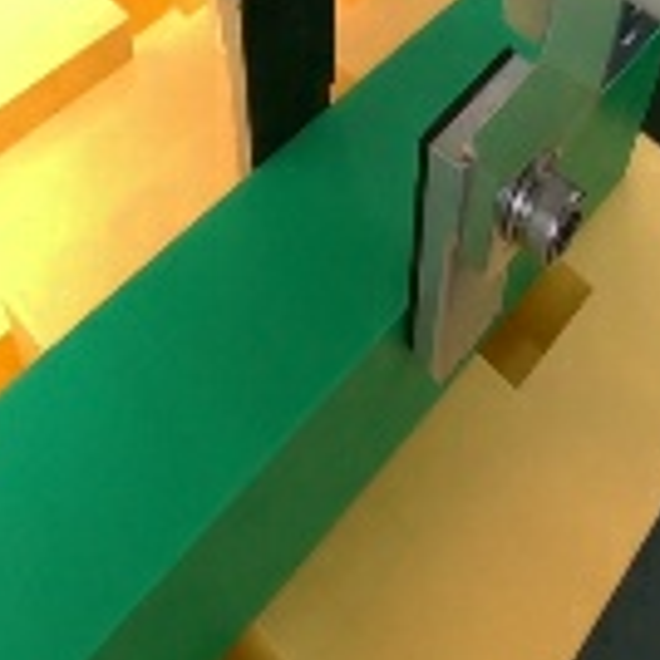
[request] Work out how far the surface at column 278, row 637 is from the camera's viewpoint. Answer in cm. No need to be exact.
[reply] 14 centimeters
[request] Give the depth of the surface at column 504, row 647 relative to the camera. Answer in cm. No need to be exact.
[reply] 14 centimeters
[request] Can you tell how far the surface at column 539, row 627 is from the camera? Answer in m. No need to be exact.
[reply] 0.15 meters
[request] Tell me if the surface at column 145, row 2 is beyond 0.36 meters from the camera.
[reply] no
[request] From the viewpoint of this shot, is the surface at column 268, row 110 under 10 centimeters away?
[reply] no
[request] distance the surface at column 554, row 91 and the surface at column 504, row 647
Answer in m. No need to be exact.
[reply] 0.08 meters
